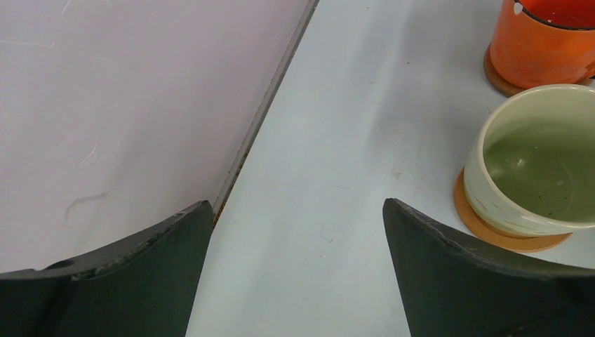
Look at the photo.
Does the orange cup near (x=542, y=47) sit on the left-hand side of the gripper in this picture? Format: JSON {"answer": false}
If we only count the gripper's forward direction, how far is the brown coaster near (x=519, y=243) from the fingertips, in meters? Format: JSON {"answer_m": 0.026}
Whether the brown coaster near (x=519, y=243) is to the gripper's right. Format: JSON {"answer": true}
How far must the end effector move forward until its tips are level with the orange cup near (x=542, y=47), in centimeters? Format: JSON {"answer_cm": 12.6}
